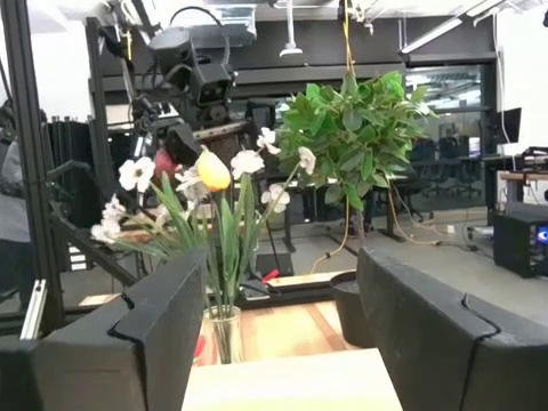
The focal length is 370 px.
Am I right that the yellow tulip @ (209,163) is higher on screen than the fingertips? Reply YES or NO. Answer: YES.
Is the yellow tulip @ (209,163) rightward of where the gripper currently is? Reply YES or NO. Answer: NO
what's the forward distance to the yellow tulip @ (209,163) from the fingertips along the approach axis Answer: Roughly 13in ahead of the tips.
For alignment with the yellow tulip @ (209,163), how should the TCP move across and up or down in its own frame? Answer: The gripper should go 3in left and 2in down.
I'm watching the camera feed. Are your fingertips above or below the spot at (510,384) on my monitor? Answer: In the picture, the fingertips are above the spot at (510,384).
